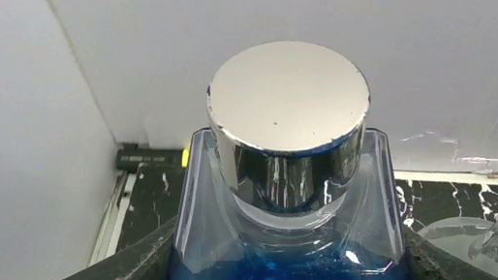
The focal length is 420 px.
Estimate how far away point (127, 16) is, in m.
0.336
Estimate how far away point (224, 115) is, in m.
0.086
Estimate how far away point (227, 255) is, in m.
0.102
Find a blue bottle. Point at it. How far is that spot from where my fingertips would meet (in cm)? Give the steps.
Where the fingertips would meet: at (289, 223), depth ≈ 14.9 cm
Blue bottle: at (288, 262), depth ≈ 10.1 cm
Forward = object depth − fingertip depth = 10.1 − 14.9 = -4.8 cm
Right of the fingertips ≈ 0.0 cm
Down from the fingertips ≈ 0.4 cm
Distance = √(forward² + right² + down²) = √((-4.8)² + 0.0² + 0.4²) = 4.8 cm
